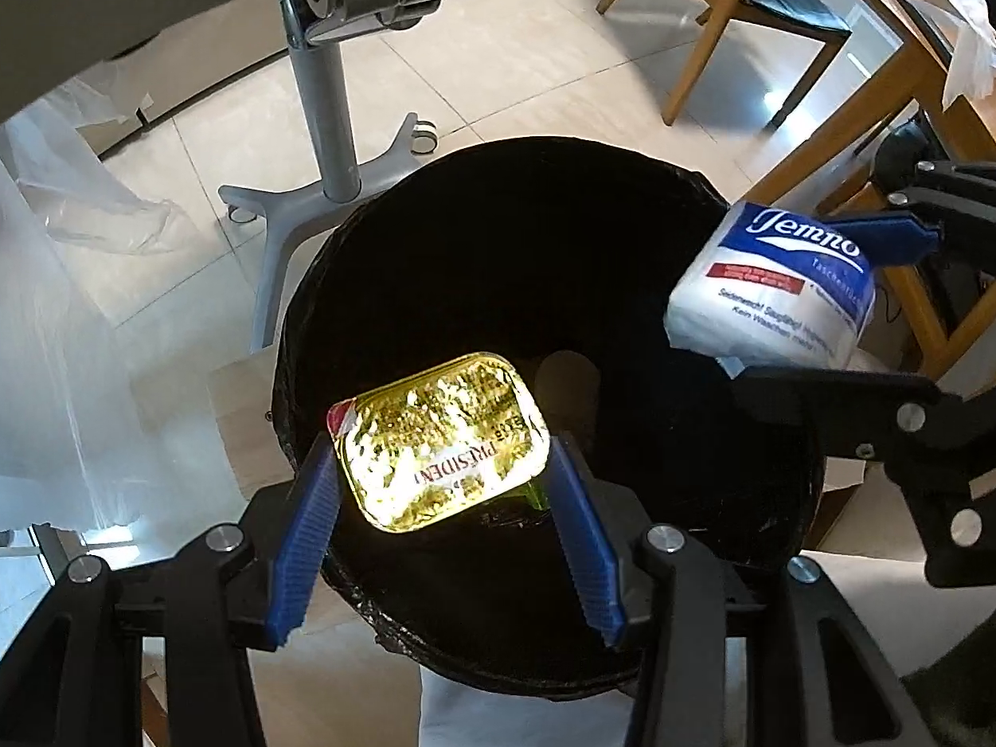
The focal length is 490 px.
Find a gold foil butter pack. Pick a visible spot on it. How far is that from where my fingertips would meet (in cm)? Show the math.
Where the fingertips would meet: at (440, 458), depth ≈ 13.1 cm
Gold foil butter pack: at (439, 443), depth ≈ 11.2 cm
Ahead = object depth − fingertip depth = 11.2 − 13.1 = -1.9 cm
Right of the fingertips ≈ 0.0 cm
Down from the fingertips ≈ -0.8 cm
Straight-line distance = √(ahead² + right² + down²) = √((-1.9)² + 0.0² + (-0.8)²) = 2.1 cm
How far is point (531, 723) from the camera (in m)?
0.20
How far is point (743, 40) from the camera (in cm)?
129.0
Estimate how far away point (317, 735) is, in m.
0.65
